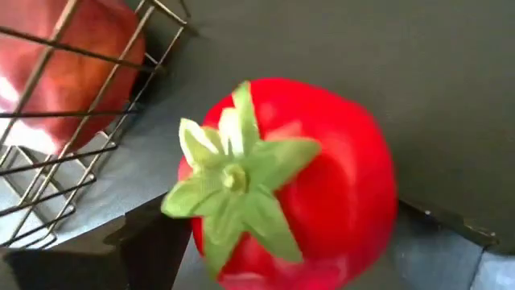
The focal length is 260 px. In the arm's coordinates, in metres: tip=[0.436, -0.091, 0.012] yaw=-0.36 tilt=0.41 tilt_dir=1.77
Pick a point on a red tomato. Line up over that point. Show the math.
Red tomato: pixel (339, 198)
Where the gripper would land: (283, 193)
Error right in the picture ≈ 0.019 m
Error up in the picture ≈ 0.007 m
Picture right, in the arm's axes = (cos(yaw), sin(yaw)) = (cos(-0.36), sin(-0.36)) = (0.936, -0.352)
Picture up, in the arm's axes = (-sin(yaw), cos(yaw)) = (0.352, 0.936)
Move = error right × picture right + error up × picture up = 0.019 × (0.936, -0.352) + 0.007 × (0.352, 0.936) = (0.020, 0.000) m
Goal = tip + move = (0.436, -0.091) + (0.020, 0.000) = (0.456, -0.091) m
Distance to move = √(0.020² + 0.000²) = 0.02000 m
Lined up already (within 0.02 m)? 0.02000 ≥ 0.02, so no
